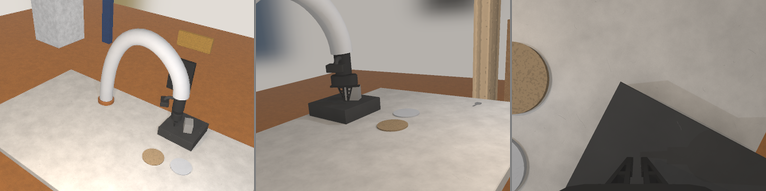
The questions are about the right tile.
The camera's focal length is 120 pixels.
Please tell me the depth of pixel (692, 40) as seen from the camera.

The camera is 16.5 centimetres from pixel (692, 40).

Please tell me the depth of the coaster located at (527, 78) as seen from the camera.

The camera is 16.1 centimetres from the coaster located at (527, 78).

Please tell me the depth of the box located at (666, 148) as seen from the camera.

The camera is 12.1 centimetres from the box located at (666, 148).

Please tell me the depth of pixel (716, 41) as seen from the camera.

The camera is 16.5 centimetres from pixel (716, 41).

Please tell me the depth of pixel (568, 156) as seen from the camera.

The camera is 16.8 centimetres from pixel (568, 156).

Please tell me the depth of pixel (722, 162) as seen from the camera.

The camera is 12.1 centimetres from pixel (722, 162).

